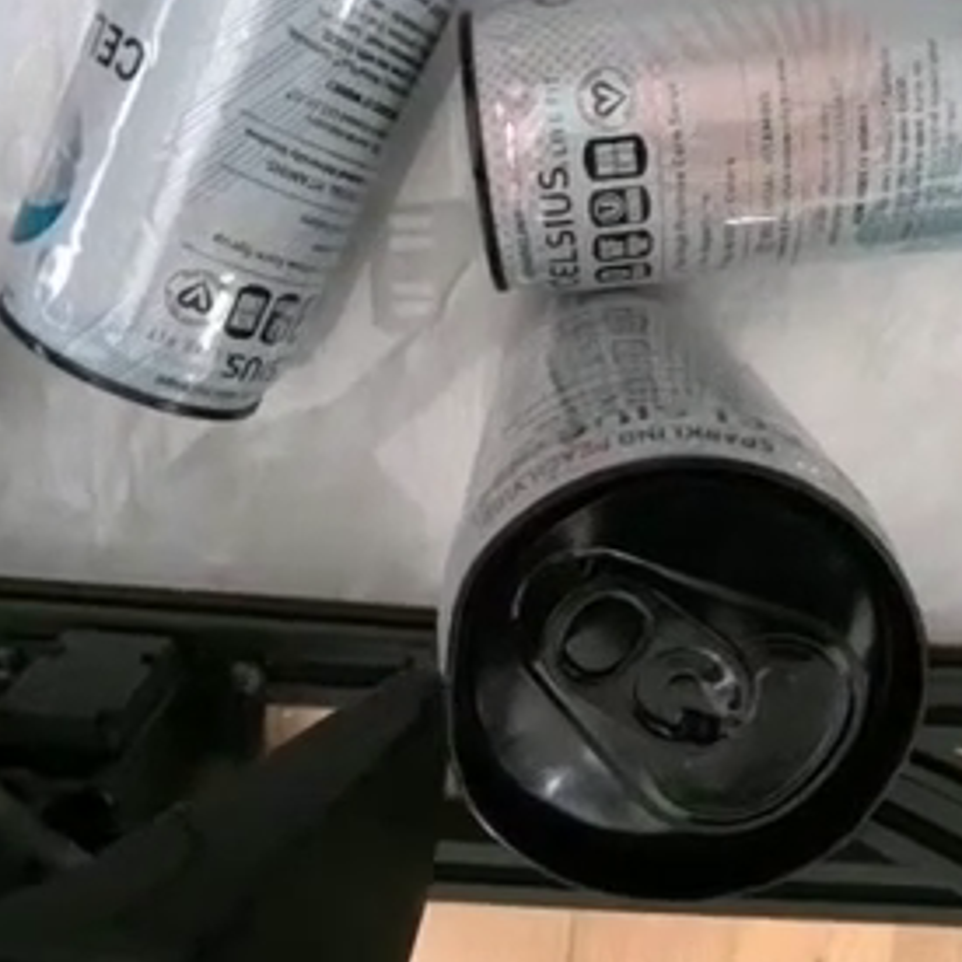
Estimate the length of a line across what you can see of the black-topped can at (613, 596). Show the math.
Physical size ≈ 5.1 cm
Edge pixels: (449, 596), (911, 596)
Size in the image = 911 − 449 = 462 px
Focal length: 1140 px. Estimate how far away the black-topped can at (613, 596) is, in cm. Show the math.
Depth = focal length × physical size / size in the image = 1140 × 5.1 / 462 = 12.6 cm
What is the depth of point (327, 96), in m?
0.200
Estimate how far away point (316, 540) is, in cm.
27.9
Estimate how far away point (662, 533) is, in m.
0.126
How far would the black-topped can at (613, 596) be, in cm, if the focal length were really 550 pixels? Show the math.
Depth = focal length × physical size / size in the image = 550 × 5.1 / 462 = 6.1 cm
